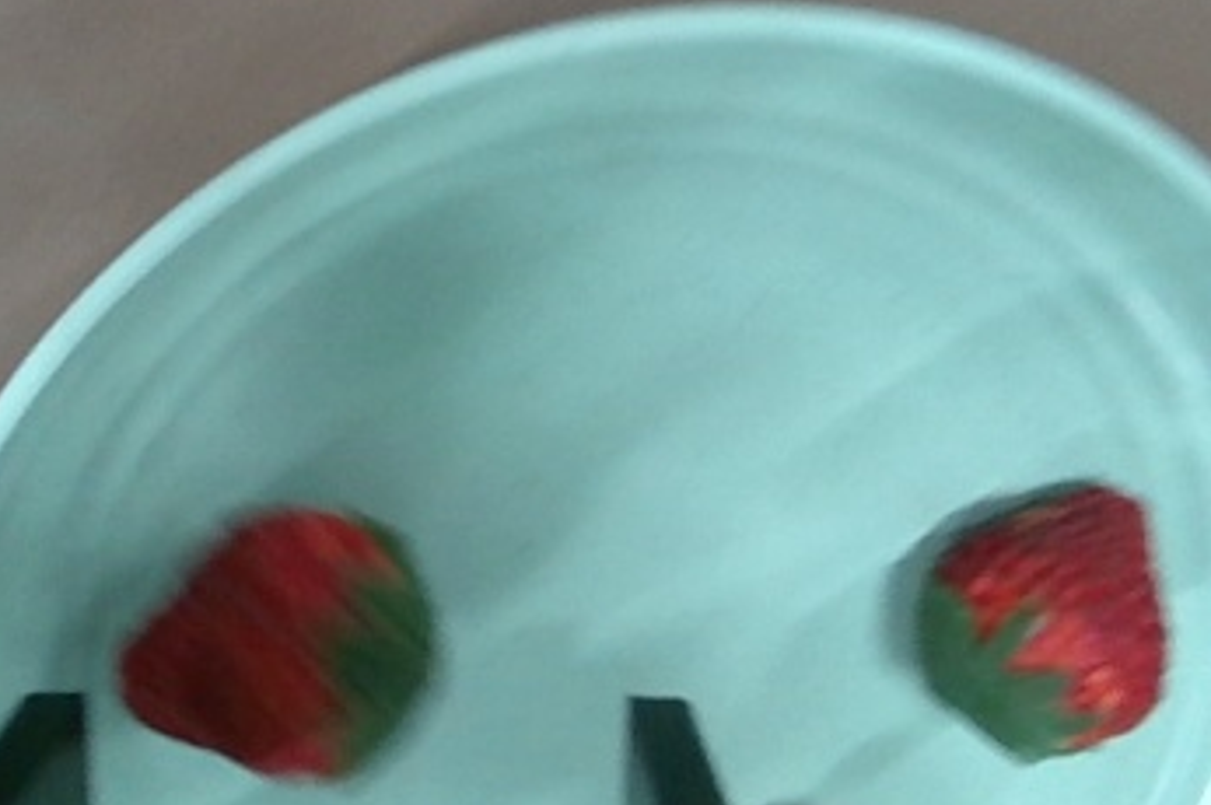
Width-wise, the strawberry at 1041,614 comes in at 3.0 cm.
